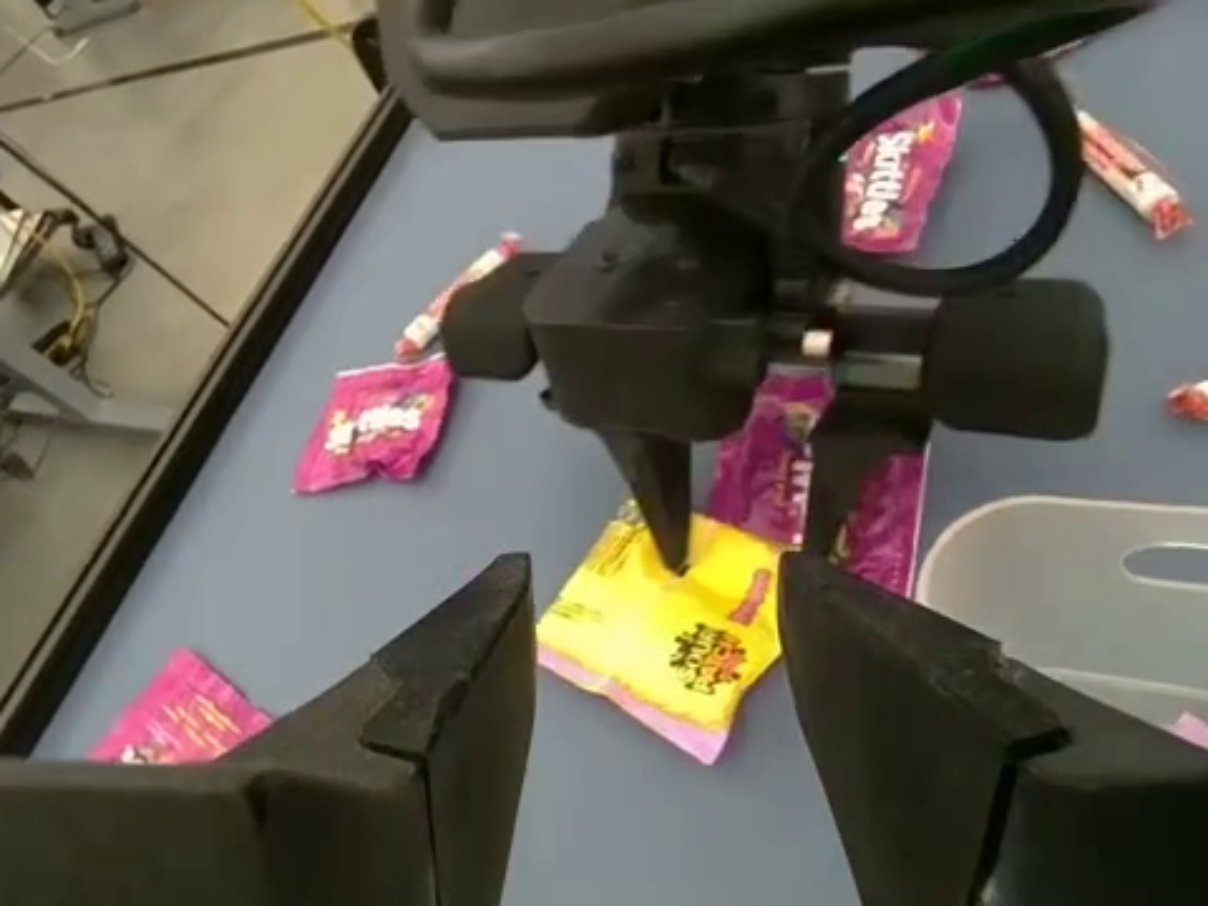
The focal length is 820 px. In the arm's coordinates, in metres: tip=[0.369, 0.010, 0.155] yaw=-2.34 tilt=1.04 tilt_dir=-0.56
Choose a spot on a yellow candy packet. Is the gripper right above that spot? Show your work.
Yellow candy packet: at (655, 637)
Spot straight below the gripper: (809, 856)
Error right in the picture ≈ -0.039 m
Error up in the picture ≈ 0.068 m
Picture right, in the arm's axes = (cos(yaw), sin(yaw)) = (cos(-2.34), sin(-2.34)) = (-0.696, -0.718)
Picture up, in the arm's axes = (-sin(yaw), cos(yaw)) = (0.718, -0.696)
Move = error right × picture right + error up × picture up = -0.039 × (-0.696, -0.718) + 0.068 × (0.718, -0.696) = (0.076, -0.019) m
Goal = tip + move = (0.369, 0.010) + (0.076, -0.019) = (0.445, -0.009) m
Length of the move = √(0.076² + (-0.019)²) = 0.078 m
Lined up (within 0.02 m)? 0.078 ≥ 0.02, so no
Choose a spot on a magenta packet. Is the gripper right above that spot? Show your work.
Magenta packet: at (376, 436)
Spot straight below the gripper: (809, 856)
Error right in the picture ≈ -0.166 m
Error up in the picture ≈ 0.189 m
Picture right, in the arm's axes = (cos(yaw), sin(yaw)) = (cos(-2.34), sin(-2.34)) = (-0.696, -0.718)
Picture up, in the arm's axes = (-sin(yaw), cos(yaw)) = (0.718, -0.696)
Move = error right × picture right + error up × picture up = -0.166 × (-0.696, -0.718) + 0.189 × (0.718, -0.696) = (0.251, -0.012) m
Goal = tip + move = (0.369, 0.010) + (0.251, -0.012) = (0.620, -0.002) m
Length of the move = √(0.251² + (-0.012)²) = 0.251 m
Lined up (within 0.02 m)? 0.251 ≥ 0.02, so no
